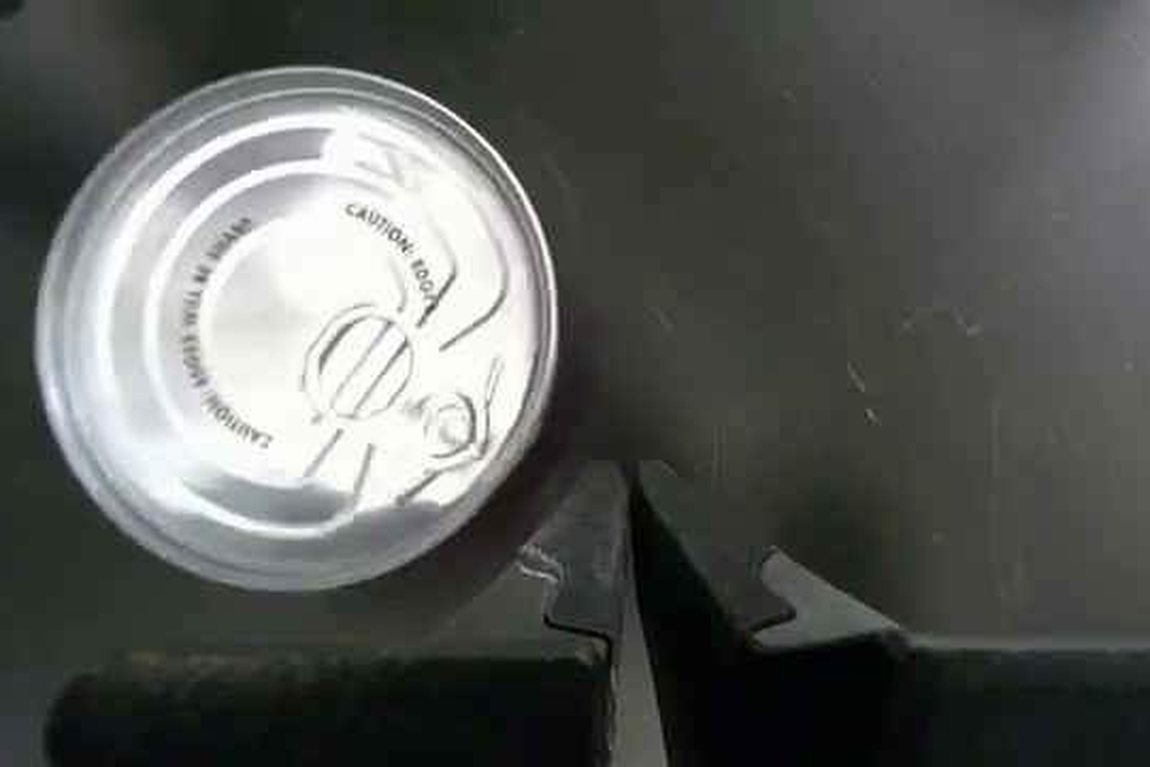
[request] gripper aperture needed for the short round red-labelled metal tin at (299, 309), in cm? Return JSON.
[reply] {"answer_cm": 9.6}
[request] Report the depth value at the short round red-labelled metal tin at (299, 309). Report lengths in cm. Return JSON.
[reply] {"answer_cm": 13.7}
